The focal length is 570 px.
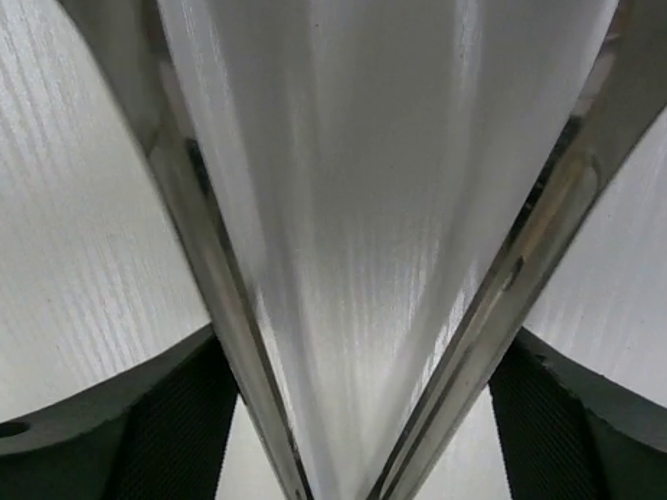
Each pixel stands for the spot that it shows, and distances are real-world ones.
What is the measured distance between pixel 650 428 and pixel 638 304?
0.077 meters

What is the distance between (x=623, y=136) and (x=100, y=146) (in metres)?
0.108

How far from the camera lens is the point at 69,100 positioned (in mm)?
114

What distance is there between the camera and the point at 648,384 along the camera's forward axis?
159mm

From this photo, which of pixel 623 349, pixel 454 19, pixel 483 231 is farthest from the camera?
pixel 623 349

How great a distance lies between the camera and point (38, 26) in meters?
0.105

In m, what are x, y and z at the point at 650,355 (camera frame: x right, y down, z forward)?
(0.089, 0.030, 0.152)

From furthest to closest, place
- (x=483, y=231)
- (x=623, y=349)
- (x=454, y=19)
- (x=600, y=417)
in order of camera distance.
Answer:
(x=623, y=349)
(x=483, y=231)
(x=454, y=19)
(x=600, y=417)

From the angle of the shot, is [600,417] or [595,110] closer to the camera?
[600,417]

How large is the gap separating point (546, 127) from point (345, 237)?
1.98 inches

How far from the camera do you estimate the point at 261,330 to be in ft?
0.502

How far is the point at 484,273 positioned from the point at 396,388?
50mm

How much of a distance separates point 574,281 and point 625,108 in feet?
0.152

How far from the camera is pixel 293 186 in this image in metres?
0.124

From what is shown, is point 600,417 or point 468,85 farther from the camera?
point 468,85

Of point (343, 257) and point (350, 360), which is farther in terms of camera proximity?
point (350, 360)

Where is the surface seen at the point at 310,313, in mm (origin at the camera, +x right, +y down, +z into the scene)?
(-6, 16, 148)

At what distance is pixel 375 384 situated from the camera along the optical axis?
16.5 cm

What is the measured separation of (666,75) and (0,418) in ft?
0.680

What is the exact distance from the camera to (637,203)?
12.0cm

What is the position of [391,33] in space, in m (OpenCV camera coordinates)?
(0.011, -0.039, 0.101)

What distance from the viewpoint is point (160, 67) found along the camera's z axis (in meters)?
0.109

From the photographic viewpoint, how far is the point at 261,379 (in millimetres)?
166
